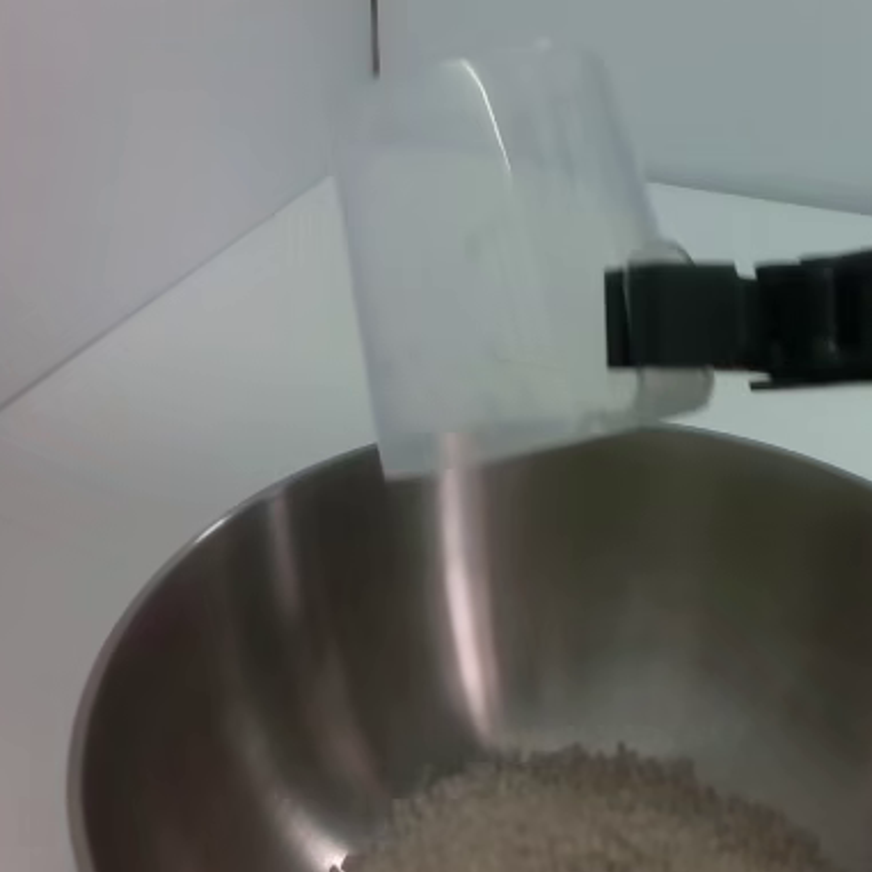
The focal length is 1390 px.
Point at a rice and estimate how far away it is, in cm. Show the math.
Pixel: (571, 847)
Edges: (369, 846), (815, 846)
Apparent size = 815 − 369 = 446 px
True size ≈ 11.4 cm
Distance from the camera = focal length × true size ÷ apparent size = 1390 × 11.4 ÷ 446 = 35.5 cm
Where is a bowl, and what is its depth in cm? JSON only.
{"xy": [722, 603], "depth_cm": 38.4}
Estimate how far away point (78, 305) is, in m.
0.59
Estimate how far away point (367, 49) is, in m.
0.82
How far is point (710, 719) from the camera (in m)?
0.39
